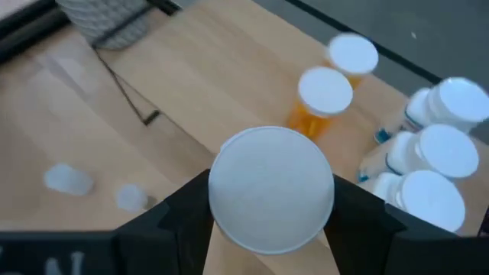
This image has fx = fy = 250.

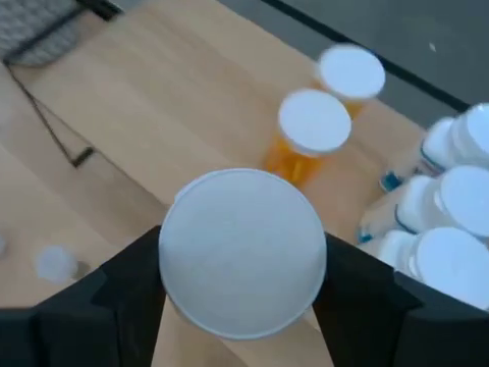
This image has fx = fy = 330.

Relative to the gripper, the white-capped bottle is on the right.
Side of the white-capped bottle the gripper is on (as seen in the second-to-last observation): left
